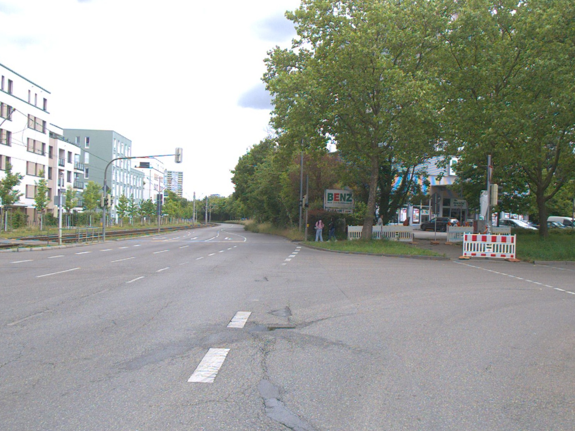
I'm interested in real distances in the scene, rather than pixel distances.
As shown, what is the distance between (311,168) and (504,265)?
2654cm

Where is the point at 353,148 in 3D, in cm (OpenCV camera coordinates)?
(398, -381, 3722)

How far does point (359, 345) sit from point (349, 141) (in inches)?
1246

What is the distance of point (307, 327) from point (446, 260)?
18026 millimetres

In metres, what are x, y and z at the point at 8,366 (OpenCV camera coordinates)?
(-2.84, 1.46, 6.27)

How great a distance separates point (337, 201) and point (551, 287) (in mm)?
30473

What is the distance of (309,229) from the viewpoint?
43965 millimetres

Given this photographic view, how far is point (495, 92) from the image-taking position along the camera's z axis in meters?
35.3

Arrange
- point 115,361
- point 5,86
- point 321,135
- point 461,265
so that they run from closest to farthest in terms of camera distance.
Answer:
point 115,361, point 461,265, point 321,135, point 5,86

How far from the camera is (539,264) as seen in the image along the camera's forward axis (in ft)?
79.1

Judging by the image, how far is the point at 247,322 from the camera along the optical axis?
9.17 meters

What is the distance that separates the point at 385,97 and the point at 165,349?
103 ft

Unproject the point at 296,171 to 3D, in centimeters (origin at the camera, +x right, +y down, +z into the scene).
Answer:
(71, -350, 5152)

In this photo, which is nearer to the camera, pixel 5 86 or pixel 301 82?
pixel 301 82

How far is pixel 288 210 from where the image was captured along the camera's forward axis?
173ft

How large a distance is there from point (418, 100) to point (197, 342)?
24158 millimetres

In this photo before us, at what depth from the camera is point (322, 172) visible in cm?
5031

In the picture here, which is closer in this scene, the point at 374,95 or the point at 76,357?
the point at 76,357

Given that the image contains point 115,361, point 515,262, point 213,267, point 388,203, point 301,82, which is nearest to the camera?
point 115,361

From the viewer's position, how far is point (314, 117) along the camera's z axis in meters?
33.0

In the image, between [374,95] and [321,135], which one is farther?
[321,135]

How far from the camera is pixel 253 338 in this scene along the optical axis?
26.1ft

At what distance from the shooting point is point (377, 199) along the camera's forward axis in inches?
1716
